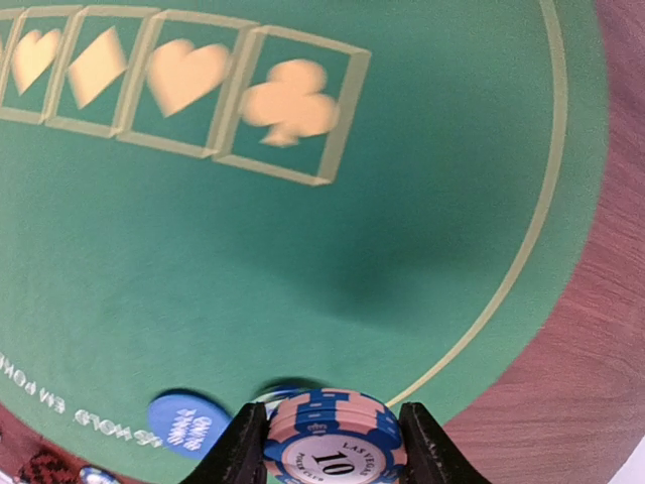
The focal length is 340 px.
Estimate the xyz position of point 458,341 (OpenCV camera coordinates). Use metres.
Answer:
(0.062, 0.048, 0.150)

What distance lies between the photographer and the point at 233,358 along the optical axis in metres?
0.145

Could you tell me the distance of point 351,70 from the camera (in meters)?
0.121

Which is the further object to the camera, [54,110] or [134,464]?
[134,464]

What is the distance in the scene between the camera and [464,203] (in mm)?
136

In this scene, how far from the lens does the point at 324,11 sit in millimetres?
115

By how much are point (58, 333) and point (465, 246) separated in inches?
8.20

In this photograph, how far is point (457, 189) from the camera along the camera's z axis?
0.441 ft

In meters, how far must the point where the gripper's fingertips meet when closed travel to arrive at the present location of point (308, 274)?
0.062

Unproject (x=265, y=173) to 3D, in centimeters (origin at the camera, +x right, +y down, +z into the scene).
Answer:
(-2.4, -2.5, 12.9)

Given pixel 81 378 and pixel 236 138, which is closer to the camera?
pixel 236 138

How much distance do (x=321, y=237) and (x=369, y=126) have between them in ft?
0.155

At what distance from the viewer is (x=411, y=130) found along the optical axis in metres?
0.128

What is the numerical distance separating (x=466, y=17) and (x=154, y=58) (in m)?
0.133

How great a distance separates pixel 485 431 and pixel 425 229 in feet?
0.443

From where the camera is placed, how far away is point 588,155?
134mm

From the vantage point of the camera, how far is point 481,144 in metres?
0.131

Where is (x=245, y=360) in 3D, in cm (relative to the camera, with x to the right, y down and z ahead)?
(-3.7, 5.5, 14.6)

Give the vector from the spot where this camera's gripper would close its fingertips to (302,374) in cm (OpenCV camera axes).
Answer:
(-1.3, 0.7, 5.7)

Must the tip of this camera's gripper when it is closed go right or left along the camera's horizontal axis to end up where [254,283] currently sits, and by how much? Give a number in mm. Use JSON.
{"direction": "left", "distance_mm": 32}

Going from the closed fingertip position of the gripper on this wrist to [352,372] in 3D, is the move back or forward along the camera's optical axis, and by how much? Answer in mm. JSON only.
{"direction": "forward", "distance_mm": 58}

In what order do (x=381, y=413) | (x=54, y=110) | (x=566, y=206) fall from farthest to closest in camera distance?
(x=566, y=206), (x=54, y=110), (x=381, y=413)

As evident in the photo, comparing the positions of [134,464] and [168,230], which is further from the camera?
[134,464]

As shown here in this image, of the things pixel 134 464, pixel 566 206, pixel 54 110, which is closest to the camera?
pixel 54 110

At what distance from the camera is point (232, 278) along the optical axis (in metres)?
0.137

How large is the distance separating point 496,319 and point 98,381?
0.210 m

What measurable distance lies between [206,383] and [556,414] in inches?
8.64
